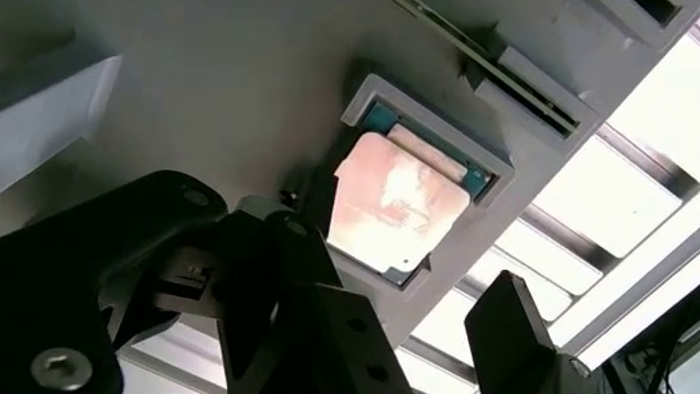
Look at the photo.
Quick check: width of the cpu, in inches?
1.6 inches
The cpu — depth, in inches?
6.9 inches
